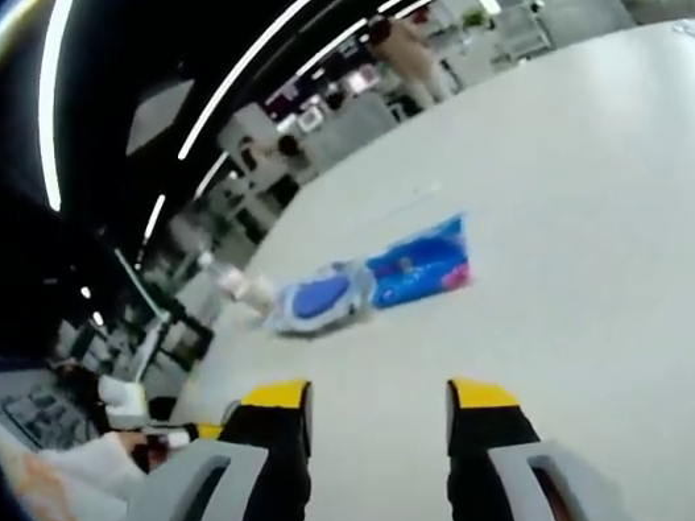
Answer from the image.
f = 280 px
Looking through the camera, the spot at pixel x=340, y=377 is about 295 millimetres away.
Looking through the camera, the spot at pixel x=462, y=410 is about 79 millimetres away.
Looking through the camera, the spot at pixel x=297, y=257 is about 658 millimetres away.
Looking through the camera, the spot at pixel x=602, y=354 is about 125 millimetres away.
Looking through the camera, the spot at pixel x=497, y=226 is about 284 millimetres away.
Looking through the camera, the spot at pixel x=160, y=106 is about 2266 millimetres away.
